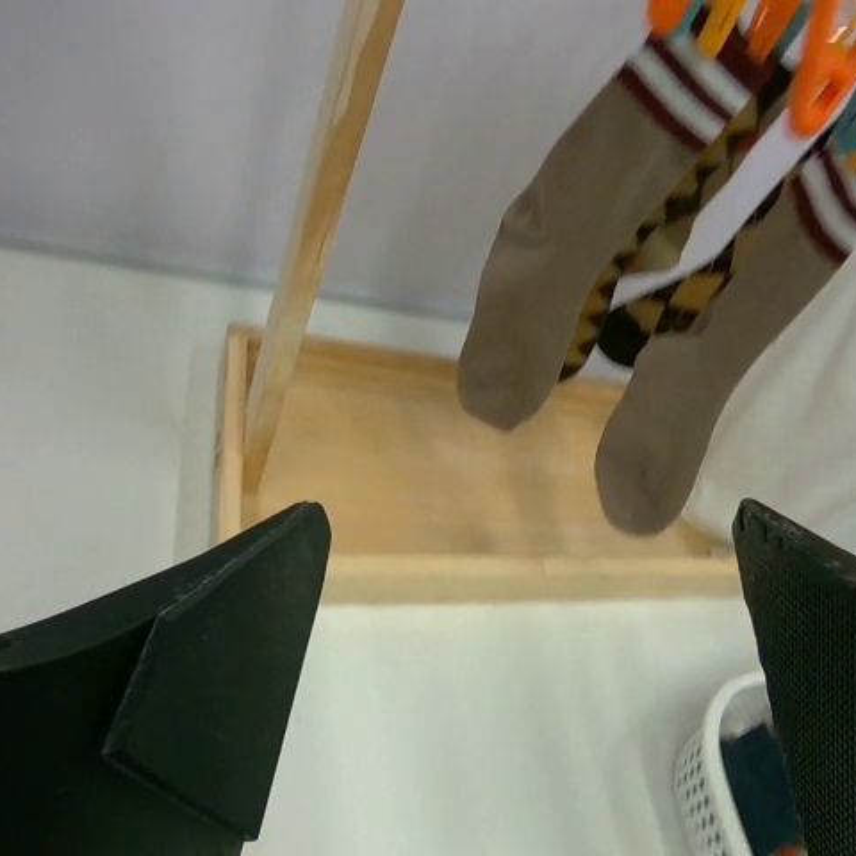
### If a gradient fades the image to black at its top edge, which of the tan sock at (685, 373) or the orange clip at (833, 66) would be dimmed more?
The orange clip.

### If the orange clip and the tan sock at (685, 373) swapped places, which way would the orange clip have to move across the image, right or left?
Left.

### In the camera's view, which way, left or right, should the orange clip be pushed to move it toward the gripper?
Left.

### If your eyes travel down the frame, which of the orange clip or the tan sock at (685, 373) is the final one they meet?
The tan sock.

